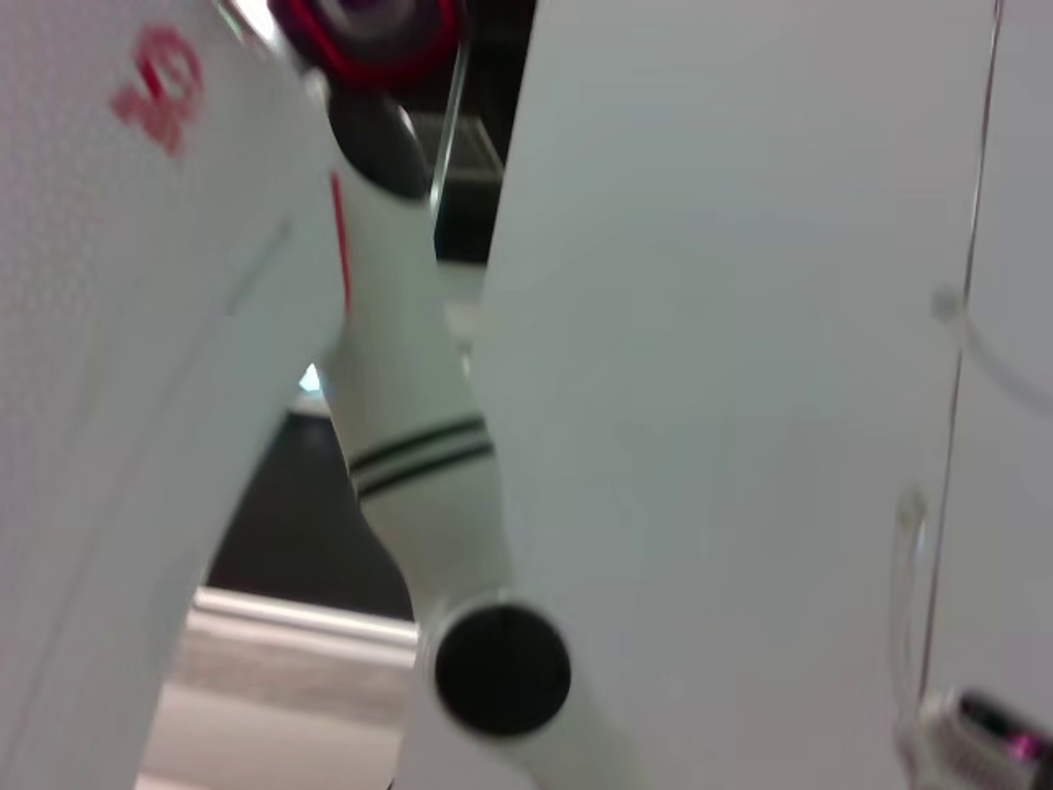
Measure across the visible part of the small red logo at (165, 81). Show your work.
True span ≈ 2.6 cm
Opposite edges: (144, 130), (184, 39)
Apparent span = √((184 - 144)² + (130 - 39)²) = 99 px
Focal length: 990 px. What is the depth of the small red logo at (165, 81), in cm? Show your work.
Distance from the camera = focal length × true span / apparent span = 990 × 2.6 / 99 = 26.0 cm
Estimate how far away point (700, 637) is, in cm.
76.7
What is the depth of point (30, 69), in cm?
20.7
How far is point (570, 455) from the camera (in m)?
0.814
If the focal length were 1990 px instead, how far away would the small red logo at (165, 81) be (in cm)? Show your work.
Distance from the camera = focal length × true span / apparent span = 1990 × 2.6 / 99 = 52.3 cm
